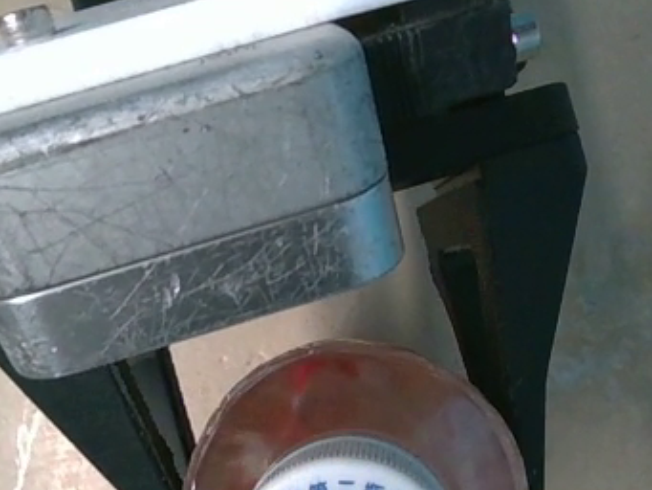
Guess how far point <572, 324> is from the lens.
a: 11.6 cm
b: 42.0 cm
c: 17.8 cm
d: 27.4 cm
d

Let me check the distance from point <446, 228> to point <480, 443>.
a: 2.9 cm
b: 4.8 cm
b

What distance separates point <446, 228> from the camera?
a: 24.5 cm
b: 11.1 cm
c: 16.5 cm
c

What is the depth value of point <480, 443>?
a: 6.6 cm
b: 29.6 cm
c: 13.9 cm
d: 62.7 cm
c

